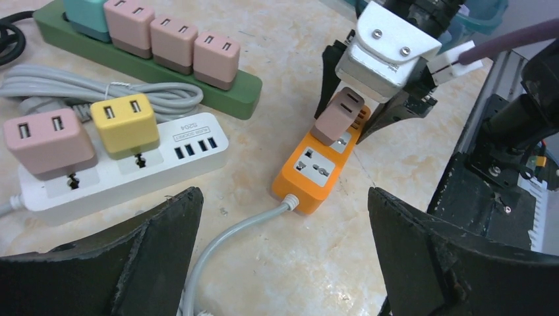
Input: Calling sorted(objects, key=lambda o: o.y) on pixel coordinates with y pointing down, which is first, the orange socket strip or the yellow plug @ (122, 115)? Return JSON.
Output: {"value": "the yellow plug"}
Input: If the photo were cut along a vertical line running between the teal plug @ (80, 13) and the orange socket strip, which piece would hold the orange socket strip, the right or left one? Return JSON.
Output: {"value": "right"}
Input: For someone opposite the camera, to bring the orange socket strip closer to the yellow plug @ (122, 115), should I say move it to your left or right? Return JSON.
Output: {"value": "right"}
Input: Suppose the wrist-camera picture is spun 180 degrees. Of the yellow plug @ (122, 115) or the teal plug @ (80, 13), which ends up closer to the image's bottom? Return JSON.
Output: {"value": "the teal plug"}
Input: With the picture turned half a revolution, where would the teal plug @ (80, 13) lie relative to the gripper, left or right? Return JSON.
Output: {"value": "right"}
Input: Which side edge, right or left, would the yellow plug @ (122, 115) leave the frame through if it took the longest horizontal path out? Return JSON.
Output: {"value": "right"}
